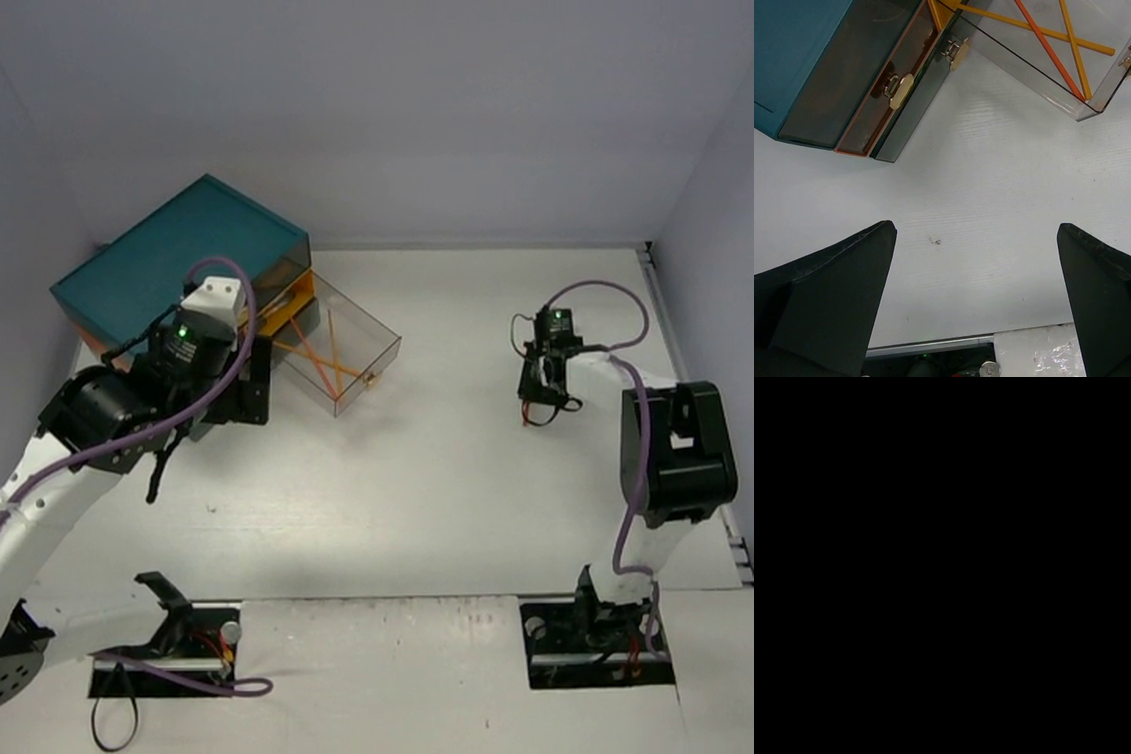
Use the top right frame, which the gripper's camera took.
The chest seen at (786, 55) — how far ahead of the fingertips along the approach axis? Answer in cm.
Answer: 10.8 cm
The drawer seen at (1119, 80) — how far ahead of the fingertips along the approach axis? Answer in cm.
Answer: 19.9 cm
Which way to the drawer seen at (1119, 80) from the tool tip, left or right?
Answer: right
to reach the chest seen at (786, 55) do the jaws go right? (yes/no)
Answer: no
